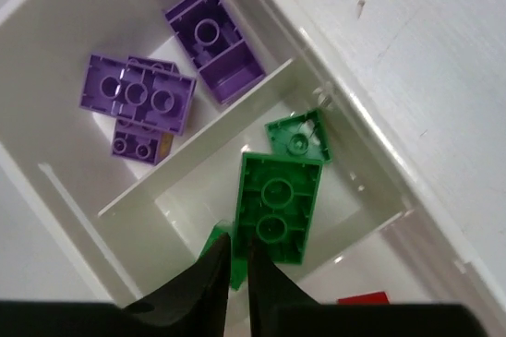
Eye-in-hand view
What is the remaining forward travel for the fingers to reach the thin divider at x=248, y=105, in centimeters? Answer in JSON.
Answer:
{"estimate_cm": 7.2}
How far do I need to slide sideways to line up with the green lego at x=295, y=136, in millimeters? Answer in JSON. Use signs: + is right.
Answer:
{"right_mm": 30}
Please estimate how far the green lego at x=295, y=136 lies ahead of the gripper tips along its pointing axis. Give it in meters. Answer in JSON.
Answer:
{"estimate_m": 0.079}
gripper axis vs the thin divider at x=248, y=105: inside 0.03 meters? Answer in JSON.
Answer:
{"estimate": true}
